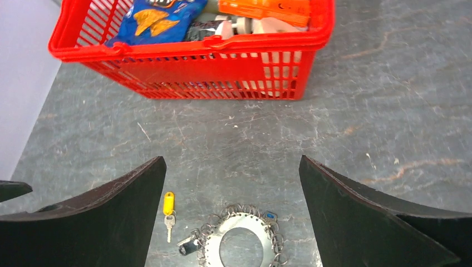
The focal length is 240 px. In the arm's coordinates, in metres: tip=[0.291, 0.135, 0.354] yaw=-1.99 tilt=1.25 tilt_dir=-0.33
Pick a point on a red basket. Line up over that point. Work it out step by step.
Red basket: at (251, 66)
Spot straight below the gripper: (277, 203)
Error right in the picture ≈ -0.014 m
Error up in the picture ≈ 0.195 m
Picture right, in the arm's axes = (cos(yaw), sin(yaw)) = (cos(-1.99), sin(-1.99)) = (-0.407, -0.913)
Picture up, in the arm's axes = (-sin(yaw), cos(yaw)) = (0.913, -0.407)
Move = error right × picture right + error up × picture up = -0.014 × (-0.407, -0.913) + 0.195 × (0.913, -0.407) = (0.184, -0.067) m
New position = tip + move = (0.291, 0.135) + (0.184, -0.067) = (0.475, 0.068) m
Length of the move = √(0.184² + (-0.067)²) = 0.196 m
Lined up to begin with (within 0.02 m)? 0.196 ≥ 0.02, so no
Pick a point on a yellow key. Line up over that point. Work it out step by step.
Yellow key: at (167, 209)
Spot straight below the gripper: (277, 203)
Error right in the picture ≈ -0.228 m
Error up in the picture ≈ -0.009 m
Picture right, in the arm's axes = (cos(yaw), sin(yaw)) = (cos(-1.99), sin(-1.99)) = (-0.407, -0.913)
Picture up, in the arm's axes = (-sin(yaw), cos(yaw)) = (0.913, -0.407)
Move = error right × picture right + error up × picture up = -0.228 × (-0.407, -0.913) + (-0.009) × (0.913, -0.407) = (0.085, 0.212) m
New position = tip + move = (0.291, 0.135) + (0.085, 0.212) = (0.376, 0.347) m
Length of the move = √(0.085² + 0.212²) = 0.228 m
Lined up to begin with (within 0.02 m)? 0.228 ≥ 0.02, so no
